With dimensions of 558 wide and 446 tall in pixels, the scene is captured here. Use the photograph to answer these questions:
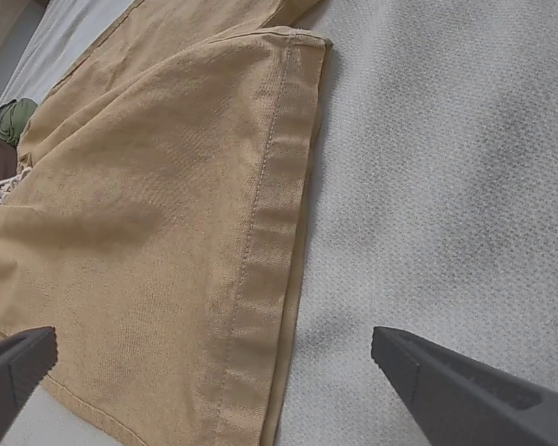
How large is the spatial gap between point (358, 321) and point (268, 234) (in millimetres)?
51

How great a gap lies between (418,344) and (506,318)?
44 mm

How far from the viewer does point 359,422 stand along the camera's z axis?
4.72 inches

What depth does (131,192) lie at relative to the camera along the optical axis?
213 millimetres

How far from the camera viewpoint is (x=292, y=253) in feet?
0.490

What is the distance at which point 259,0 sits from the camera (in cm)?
21.9

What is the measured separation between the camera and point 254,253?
14.7cm

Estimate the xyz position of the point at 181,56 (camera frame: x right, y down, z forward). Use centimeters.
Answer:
(-5.9, -10.3, 18.7)

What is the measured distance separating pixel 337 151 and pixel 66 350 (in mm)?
245

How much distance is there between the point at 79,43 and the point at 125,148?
1.449ft

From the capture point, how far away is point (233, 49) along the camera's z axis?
6.85 inches

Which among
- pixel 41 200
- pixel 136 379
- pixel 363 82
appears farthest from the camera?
pixel 41 200

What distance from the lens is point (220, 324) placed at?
0.479 ft

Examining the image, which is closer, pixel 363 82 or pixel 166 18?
pixel 363 82

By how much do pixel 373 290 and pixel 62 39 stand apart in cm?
74.9

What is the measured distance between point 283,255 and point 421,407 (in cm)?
8.4

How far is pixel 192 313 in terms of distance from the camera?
0.177 metres

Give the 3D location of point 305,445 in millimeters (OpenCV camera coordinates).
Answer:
(13, 89, 127)

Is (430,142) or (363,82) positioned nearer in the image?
(430,142)

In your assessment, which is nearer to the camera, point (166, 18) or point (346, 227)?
point (346, 227)

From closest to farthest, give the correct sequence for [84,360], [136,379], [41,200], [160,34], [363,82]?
[363,82]
[136,379]
[84,360]
[41,200]
[160,34]

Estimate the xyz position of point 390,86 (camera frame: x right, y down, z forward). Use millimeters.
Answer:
(54, -61, 149)

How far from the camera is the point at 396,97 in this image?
14.6 centimetres
